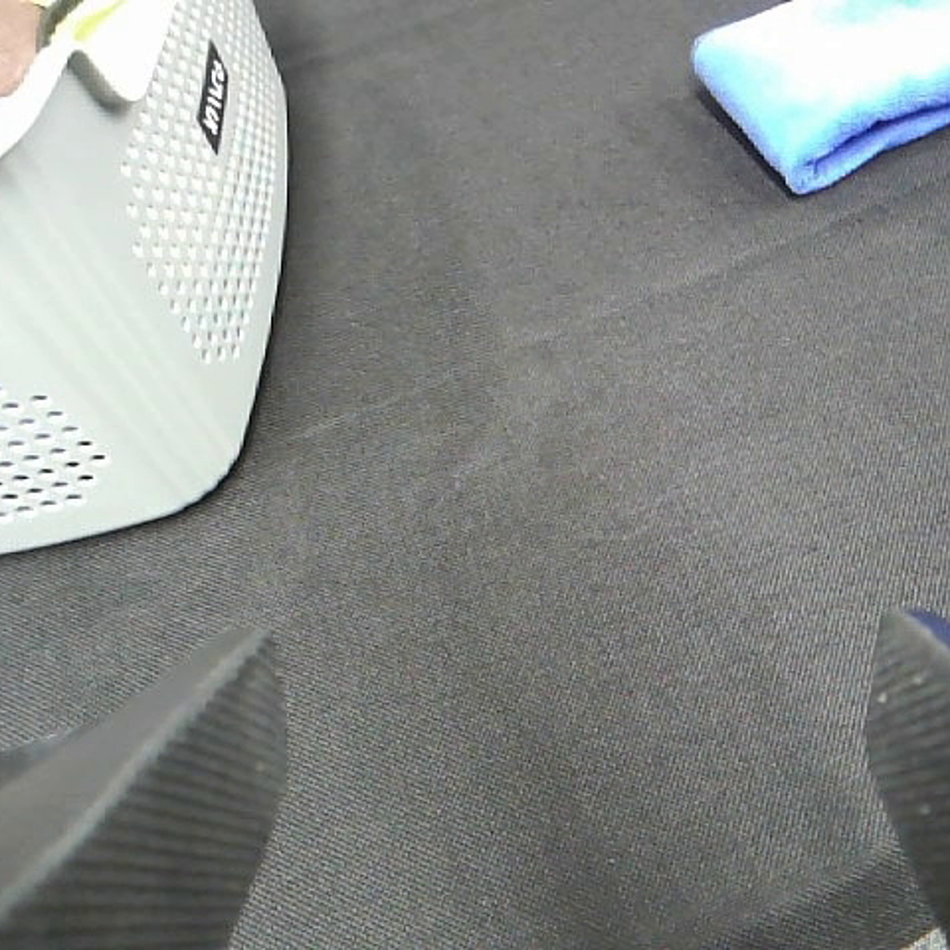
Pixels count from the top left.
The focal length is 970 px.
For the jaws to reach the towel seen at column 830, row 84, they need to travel 135 mm to the right, 61 mm up and 410 mm forward.
